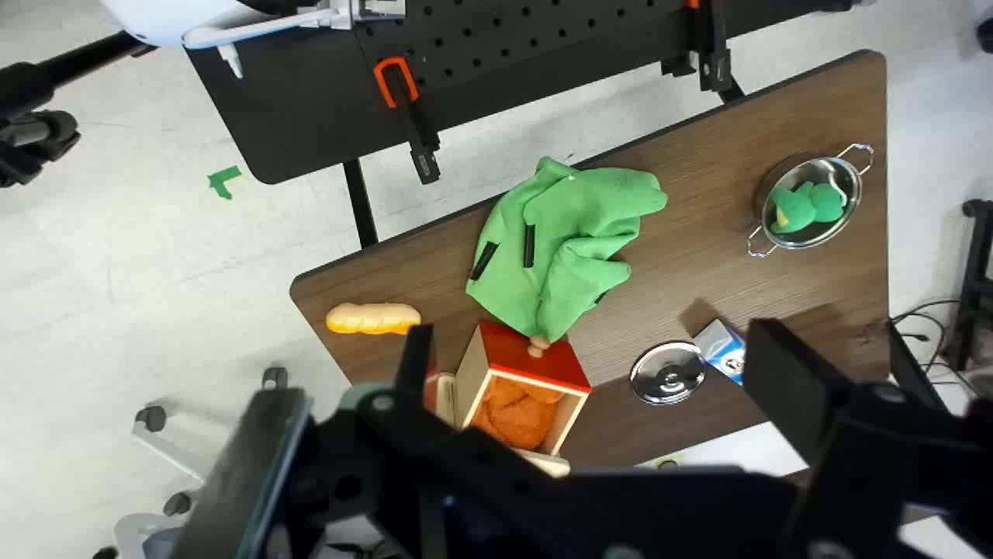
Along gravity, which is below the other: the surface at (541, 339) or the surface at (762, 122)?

surface at (762, 122)

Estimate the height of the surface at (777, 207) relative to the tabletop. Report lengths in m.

0.017

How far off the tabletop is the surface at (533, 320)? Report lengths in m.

0.016

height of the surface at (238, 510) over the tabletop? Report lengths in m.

0.472

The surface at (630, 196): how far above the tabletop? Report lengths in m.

0.050

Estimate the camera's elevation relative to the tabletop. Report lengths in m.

0.526

